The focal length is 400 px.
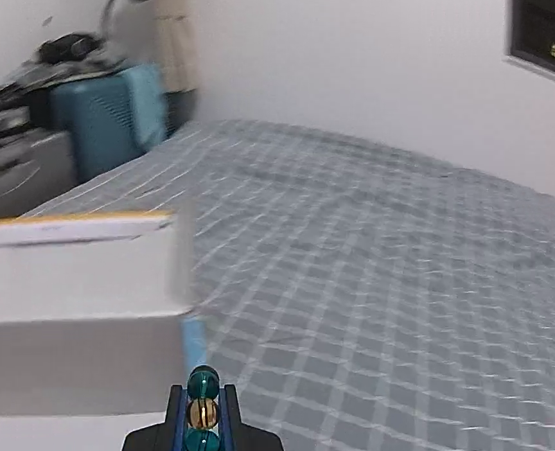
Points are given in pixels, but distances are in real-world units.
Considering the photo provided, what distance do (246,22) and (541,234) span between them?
1015 millimetres

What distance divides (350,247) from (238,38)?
2.671 feet

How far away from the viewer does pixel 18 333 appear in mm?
256

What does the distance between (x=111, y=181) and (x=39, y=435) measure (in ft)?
2.268

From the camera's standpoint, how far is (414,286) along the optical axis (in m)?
0.632

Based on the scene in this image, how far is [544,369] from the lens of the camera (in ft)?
1.523

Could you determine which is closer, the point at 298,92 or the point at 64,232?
the point at 64,232

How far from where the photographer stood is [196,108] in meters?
1.314

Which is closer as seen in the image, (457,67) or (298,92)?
(457,67)

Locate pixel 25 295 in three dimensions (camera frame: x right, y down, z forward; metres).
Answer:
(-0.334, 0.084, 0.446)

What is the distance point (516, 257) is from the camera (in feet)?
2.532

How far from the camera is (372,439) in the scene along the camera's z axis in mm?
334

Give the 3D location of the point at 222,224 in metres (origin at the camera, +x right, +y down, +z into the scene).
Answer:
(-0.102, -0.002, 0.742)

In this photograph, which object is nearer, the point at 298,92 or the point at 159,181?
the point at 159,181

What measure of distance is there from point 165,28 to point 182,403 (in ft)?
4.011

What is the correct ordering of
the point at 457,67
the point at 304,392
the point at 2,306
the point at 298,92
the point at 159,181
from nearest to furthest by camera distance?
the point at 304,392 → the point at 2,306 → the point at 159,181 → the point at 457,67 → the point at 298,92

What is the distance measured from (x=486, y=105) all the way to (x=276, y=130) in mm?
641

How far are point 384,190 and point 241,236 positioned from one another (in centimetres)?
42.0

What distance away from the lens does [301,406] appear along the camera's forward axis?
362 millimetres

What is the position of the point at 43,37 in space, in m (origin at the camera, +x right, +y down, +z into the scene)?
(-0.652, -0.606, 0.945)

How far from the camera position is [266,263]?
2.074ft

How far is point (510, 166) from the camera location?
1.033 metres

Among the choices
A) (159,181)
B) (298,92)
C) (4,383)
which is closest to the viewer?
(4,383)
